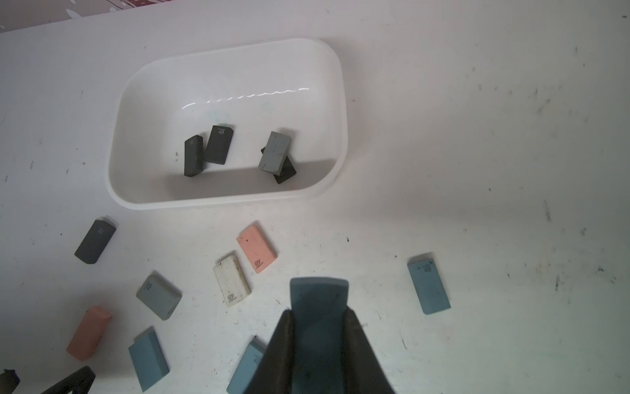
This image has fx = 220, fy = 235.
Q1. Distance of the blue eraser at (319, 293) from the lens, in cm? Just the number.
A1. 8.9

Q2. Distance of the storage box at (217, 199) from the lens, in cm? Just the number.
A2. 19.9

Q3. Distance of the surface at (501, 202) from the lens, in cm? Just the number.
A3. 23.4

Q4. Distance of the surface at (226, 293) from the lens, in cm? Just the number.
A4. 23.4

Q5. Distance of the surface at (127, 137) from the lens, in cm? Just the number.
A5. 24.4

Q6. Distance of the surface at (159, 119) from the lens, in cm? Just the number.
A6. 28.4

